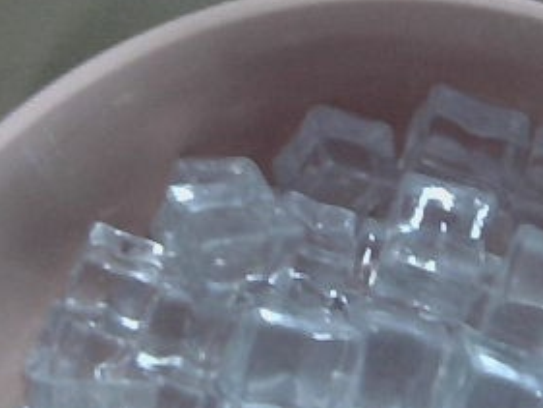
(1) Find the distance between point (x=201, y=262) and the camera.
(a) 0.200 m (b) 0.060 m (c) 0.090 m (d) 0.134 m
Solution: (a)
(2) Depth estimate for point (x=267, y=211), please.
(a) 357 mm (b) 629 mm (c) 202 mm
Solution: (c)
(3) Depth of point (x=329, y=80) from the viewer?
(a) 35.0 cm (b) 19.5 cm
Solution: (b)
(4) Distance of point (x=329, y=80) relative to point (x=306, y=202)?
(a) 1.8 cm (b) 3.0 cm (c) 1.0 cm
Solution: (b)
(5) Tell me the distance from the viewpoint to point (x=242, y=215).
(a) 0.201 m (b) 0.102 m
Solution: (a)
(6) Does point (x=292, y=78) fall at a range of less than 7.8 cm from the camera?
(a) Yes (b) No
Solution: (b)
